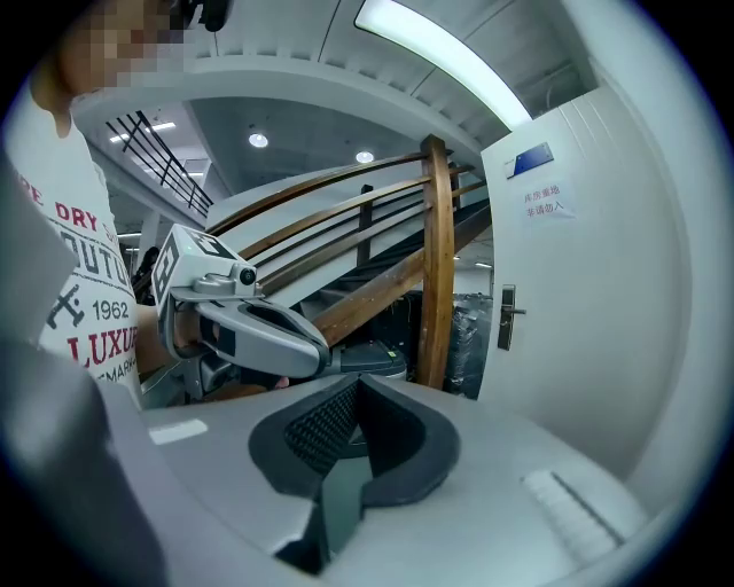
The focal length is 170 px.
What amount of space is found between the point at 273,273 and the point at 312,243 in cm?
66.7

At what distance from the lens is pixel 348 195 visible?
95.70 inches

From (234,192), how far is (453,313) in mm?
3488

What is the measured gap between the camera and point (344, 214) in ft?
8.027

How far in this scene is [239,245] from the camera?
1967 mm

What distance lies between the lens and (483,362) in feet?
5.025

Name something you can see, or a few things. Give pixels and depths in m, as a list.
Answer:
- lock plate (505, 315): 0.795 m

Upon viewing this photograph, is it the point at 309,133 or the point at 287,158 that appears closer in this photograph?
the point at 309,133

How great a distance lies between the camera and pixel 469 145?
46.49 inches

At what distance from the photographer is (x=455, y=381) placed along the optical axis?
148.2 centimetres

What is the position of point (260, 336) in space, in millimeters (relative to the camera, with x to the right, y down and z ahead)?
(-68, 29, 100)

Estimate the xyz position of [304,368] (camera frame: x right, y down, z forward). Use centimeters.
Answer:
(-4.1, 5.0, 10.5)

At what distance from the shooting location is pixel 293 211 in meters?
2.171

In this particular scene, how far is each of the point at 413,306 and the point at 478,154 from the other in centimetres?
167.5

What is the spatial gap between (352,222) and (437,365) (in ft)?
7.157

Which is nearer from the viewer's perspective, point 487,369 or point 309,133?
point 487,369

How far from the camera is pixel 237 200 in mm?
1917

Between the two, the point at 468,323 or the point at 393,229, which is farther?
the point at 393,229
